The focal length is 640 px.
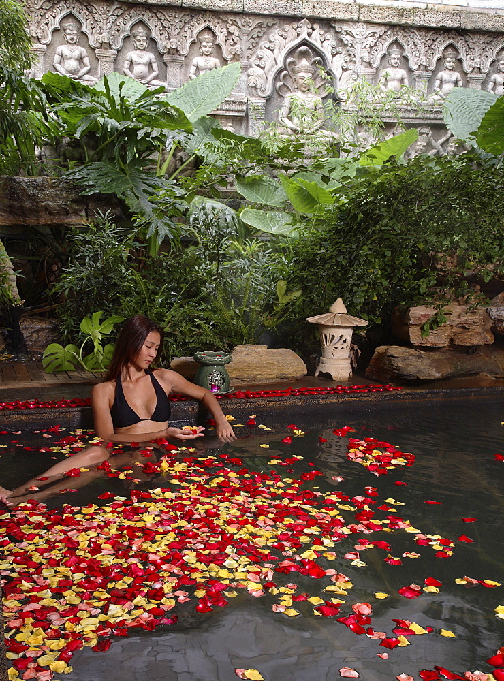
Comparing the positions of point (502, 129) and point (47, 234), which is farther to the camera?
point (47, 234)

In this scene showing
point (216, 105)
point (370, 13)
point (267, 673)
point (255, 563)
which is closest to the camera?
point (267, 673)

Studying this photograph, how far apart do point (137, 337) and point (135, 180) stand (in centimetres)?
343

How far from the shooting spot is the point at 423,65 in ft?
36.3

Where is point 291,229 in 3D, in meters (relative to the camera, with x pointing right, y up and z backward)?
(0.49, 1.39, -7.93)

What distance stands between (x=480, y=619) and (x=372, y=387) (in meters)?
3.56

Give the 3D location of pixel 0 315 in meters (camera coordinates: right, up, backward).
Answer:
(-3.08, 0.30, -7.78)

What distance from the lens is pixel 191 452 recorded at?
4.33 m

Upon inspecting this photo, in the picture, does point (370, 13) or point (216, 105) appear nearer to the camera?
point (216, 105)

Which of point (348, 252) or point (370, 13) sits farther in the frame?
point (370, 13)

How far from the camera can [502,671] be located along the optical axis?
6.80ft

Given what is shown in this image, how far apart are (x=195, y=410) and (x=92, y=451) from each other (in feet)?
4.36

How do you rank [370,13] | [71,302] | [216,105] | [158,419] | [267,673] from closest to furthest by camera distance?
1. [267,673]
2. [158,419]
3. [71,302]
4. [216,105]
5. [370,13]

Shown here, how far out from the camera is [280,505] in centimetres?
340

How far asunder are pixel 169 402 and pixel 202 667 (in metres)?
3.10

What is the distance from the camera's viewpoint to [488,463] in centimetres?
429

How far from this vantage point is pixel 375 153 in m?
7.36

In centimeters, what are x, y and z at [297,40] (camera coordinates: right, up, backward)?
(75, 500, -1059)

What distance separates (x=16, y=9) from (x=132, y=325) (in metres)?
3.07

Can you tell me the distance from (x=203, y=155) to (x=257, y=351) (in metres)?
3.65

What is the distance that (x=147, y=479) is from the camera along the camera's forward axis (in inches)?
149

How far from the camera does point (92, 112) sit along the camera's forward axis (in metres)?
7.45

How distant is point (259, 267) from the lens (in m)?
7.50
